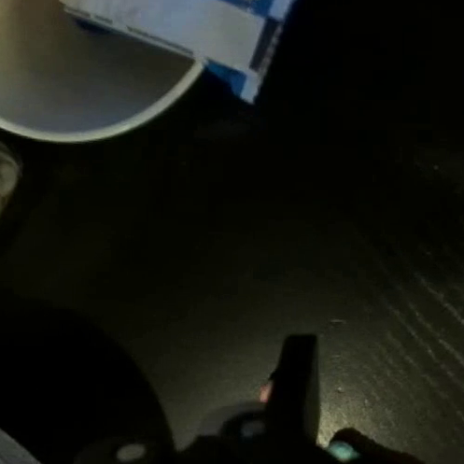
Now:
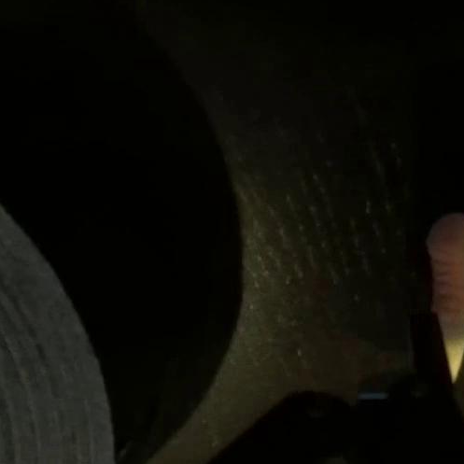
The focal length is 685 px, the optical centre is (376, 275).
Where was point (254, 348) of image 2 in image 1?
out of view
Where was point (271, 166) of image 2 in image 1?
[170, 375]
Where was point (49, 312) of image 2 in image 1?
out of view
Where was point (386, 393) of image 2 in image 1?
on the gripper
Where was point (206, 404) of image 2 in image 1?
out of view
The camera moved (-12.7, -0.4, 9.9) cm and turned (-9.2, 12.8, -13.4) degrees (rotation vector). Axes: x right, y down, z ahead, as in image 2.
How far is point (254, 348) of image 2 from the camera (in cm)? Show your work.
Same point in image 1: out of view, so can't triangulate
Depth: about 18.6 cm
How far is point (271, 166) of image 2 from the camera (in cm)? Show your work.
Same point in image 1: (170, 375)
Lens distortion: small
Without the rotation = (170, 375) rotated by (9.2, -12.8, 13.4) degrees = (-16, 195)
Disparity in x = -16 - 271 = -287 px
Pixels from centre = -16 - 376 = -392 px
Depth = (focal length * move right - pixels from centre * move ahead) / disparity = (685 * (-12.7) - (-392) * 9.9) / (-287) = (-8699.5 - (-3880.8)) / (-287) = -4818.7 / (-287) = 16.8 cm
